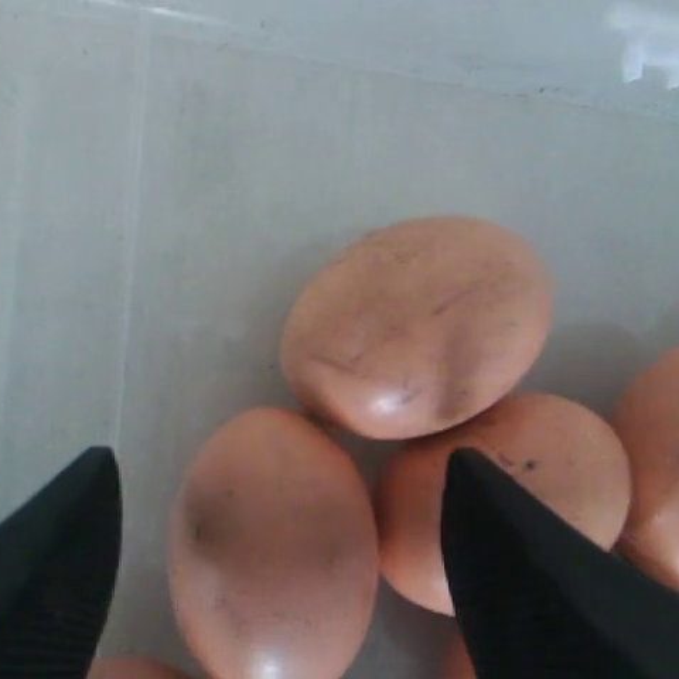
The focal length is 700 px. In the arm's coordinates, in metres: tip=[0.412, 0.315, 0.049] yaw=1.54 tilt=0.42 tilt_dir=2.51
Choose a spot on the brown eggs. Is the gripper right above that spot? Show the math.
Brown eggs: at (275, 545)
Where the gripper would land: (283, 487)
Error right in the image: about -0.002 m
Error up in the image: about -0.008 m
Image right, in the arm's axes = (cos(yaw), sin(yaw)) = (cos(1.54), sin(1.54)) = (0.031, 1.000)
Image up, in the arm's axes = (-sin(yaw), cos(yaw)) = (-1.000, 0.031)
Move = error right * image right + error up * image up = -0.002 * (0.031, 1.000) + (-0.008) * (-1.000, 0.031) = (0.008, -0.002) m
Target = tip + move = (0.412, 0.315) + (0.008, -0.002) = (0.420, 0.313) m
Length of the move = sqrt(0.008^2 + (-0.002)^2) = 0.008 m
Lined up (within 0.02 m)? 0.008 < 0.02, so yes
